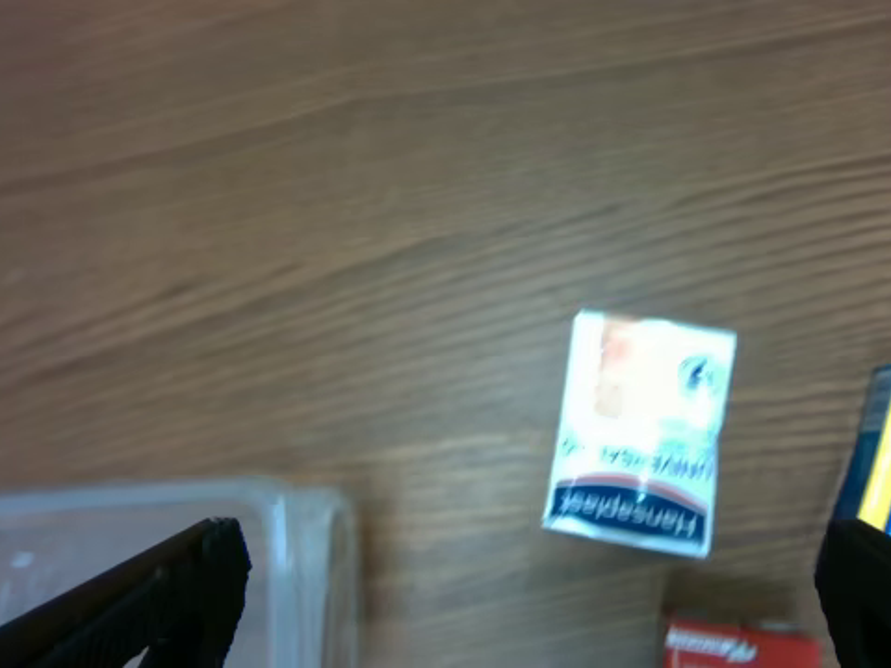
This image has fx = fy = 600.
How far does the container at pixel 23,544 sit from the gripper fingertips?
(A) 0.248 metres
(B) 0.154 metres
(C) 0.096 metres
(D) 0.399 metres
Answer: (D)
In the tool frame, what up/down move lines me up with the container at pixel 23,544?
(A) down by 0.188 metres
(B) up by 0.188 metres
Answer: (A)
